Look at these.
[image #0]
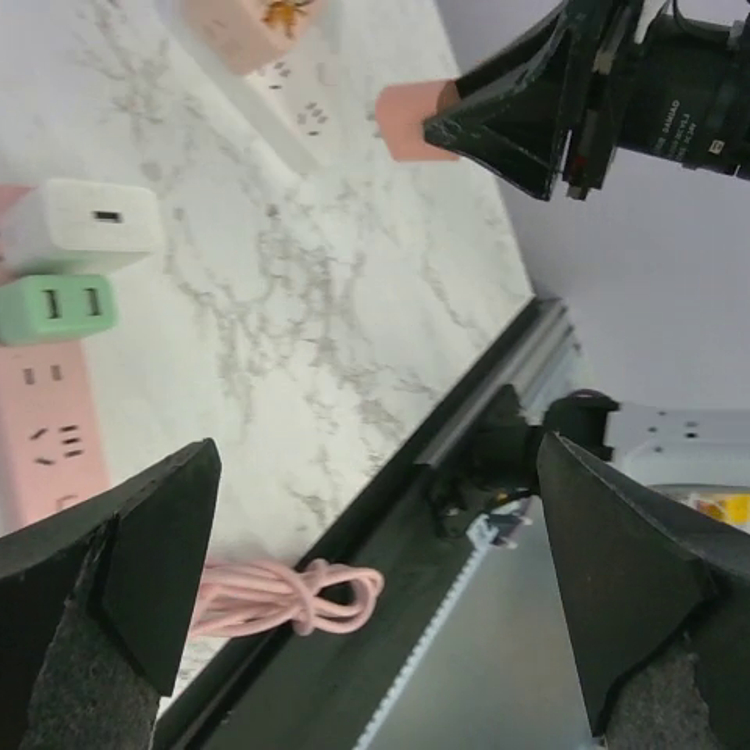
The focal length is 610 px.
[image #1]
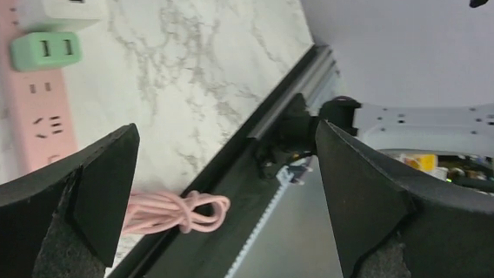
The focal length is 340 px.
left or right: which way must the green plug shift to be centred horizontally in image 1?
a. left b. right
b
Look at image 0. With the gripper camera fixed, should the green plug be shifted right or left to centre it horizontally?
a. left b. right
b
